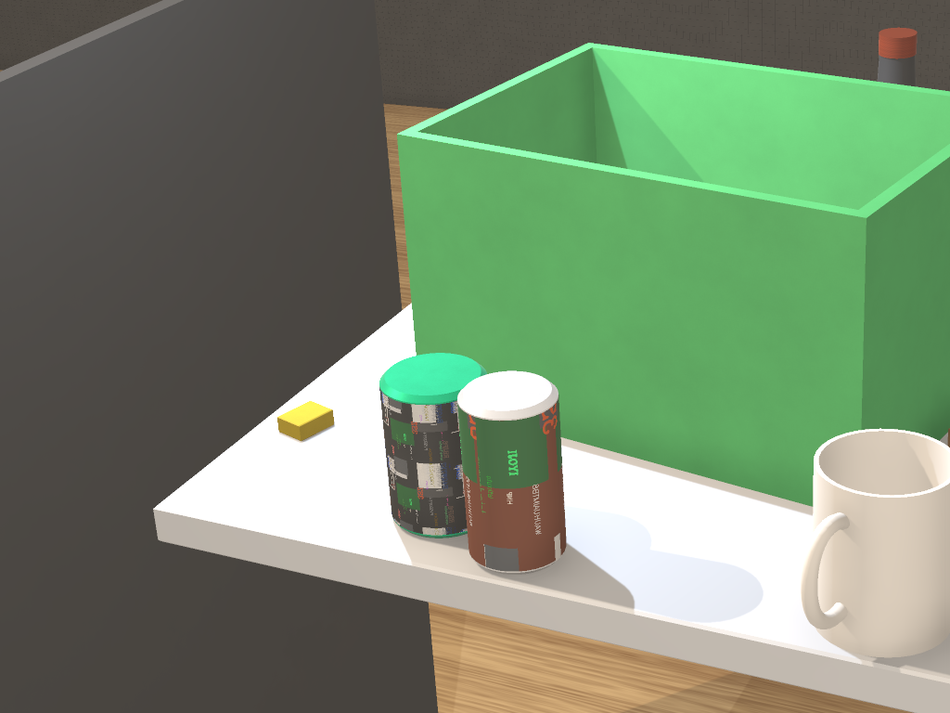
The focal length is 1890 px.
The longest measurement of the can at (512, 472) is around 13 cm.
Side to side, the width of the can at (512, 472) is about 6 cm.
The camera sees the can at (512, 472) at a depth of 122 cm.
